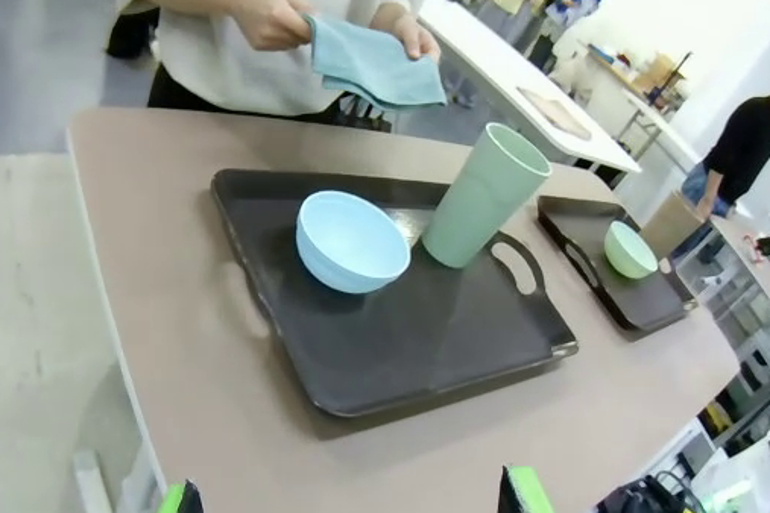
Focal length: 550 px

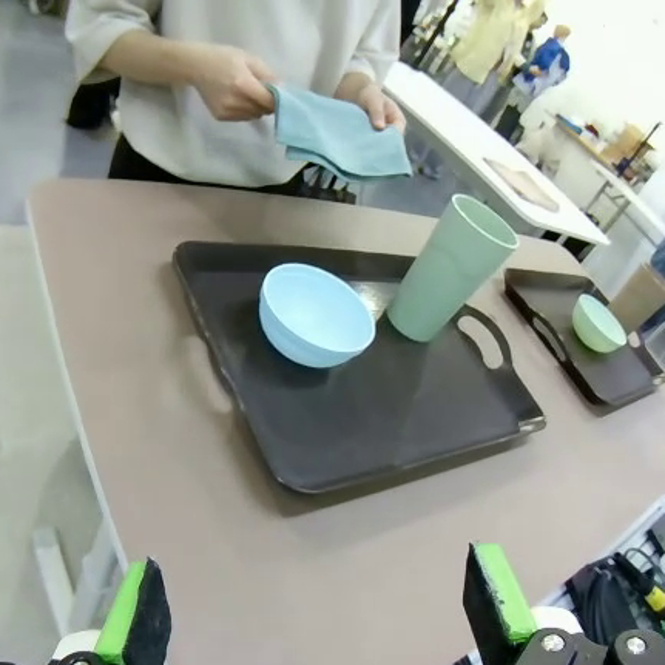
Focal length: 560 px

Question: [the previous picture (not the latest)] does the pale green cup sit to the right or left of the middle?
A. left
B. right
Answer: B. right

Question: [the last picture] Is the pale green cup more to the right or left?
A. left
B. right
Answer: B. right

